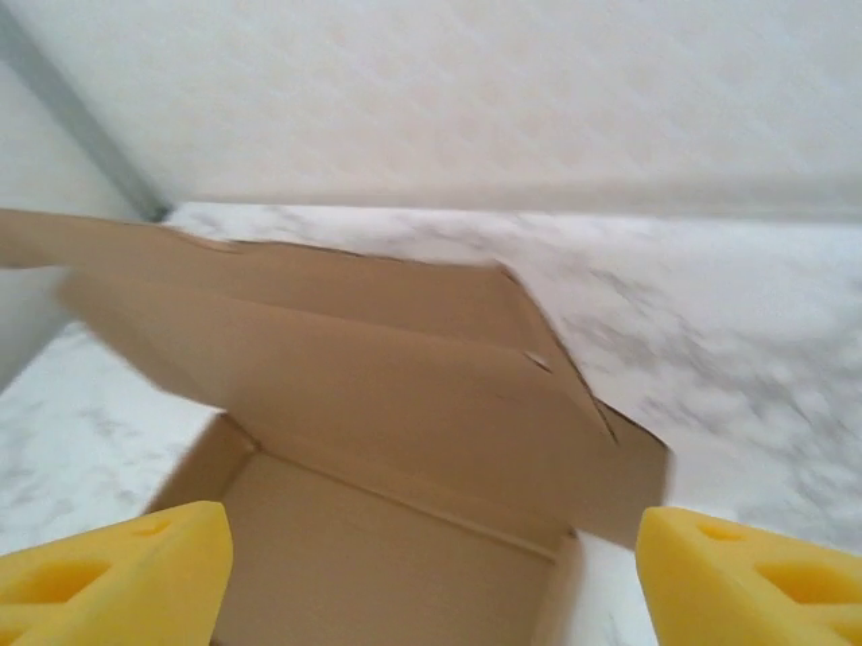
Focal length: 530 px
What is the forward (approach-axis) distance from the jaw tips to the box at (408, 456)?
Roughly 17.5 cm ahead of the tips.
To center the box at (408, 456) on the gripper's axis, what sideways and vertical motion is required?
It's 1.5 cm to the left and 12.2 cm down.
